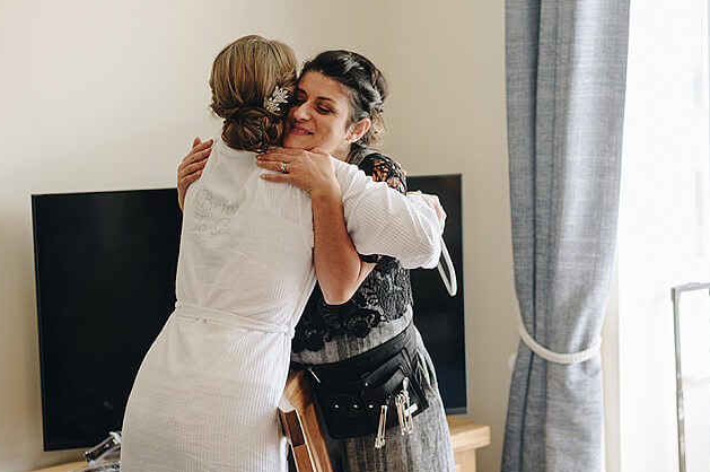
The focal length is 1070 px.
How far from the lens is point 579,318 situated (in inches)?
111

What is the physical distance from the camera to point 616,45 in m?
2.74

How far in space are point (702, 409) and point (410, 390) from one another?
4.66 feet

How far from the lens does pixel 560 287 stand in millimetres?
2826

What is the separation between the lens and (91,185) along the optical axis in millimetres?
2894

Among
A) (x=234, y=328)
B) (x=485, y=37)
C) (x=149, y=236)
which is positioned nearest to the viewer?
(x=234, y=328)

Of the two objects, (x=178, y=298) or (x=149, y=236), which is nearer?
(x=178, y=298)

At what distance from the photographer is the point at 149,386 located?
6.46ft

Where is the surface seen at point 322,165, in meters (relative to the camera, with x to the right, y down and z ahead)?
(-0.06, -0.13, 1.95)

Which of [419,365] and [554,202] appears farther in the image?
[554,202]

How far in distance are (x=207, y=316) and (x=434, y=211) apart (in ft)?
1.54

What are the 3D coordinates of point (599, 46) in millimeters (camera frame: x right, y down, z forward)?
(638, -492, 2741)

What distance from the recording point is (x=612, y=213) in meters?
2.77

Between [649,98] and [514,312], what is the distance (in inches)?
29.8

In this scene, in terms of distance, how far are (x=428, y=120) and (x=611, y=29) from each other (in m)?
0.84

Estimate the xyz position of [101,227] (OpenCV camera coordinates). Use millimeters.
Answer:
(-632, -22, 2683)

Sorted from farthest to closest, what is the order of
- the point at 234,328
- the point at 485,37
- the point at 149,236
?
the point at 485,37
the point at 149,236
the point at 234,328

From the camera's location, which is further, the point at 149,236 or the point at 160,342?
the point at 149,236

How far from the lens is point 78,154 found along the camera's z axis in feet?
9.40

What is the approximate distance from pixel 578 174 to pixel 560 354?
0.49 metres

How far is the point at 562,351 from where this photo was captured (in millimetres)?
2861

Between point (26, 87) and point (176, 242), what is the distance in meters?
0.55

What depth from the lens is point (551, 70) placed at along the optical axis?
9.20 ft
